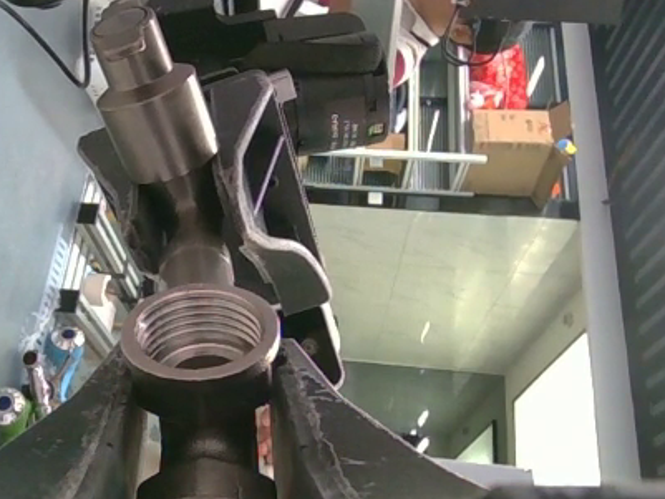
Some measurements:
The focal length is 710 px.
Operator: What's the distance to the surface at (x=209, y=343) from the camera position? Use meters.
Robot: Approx. 0.13 meters.
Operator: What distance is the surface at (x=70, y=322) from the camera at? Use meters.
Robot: Approx. 0.83 meters.
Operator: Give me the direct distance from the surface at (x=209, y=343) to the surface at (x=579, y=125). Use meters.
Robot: Approx. 4.99 meters.
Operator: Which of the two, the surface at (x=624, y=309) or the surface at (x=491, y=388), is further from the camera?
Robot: The surface at (x=491, y=388).
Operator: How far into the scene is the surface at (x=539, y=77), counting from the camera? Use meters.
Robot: Approx. 4.90 meters.
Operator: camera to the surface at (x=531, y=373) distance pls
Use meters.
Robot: Approx. 5.19 meters.
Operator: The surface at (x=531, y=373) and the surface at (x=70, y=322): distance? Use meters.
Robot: Approx. 4.73 meters.
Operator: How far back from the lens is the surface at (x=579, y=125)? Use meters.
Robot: Approx. 4.81 meters.
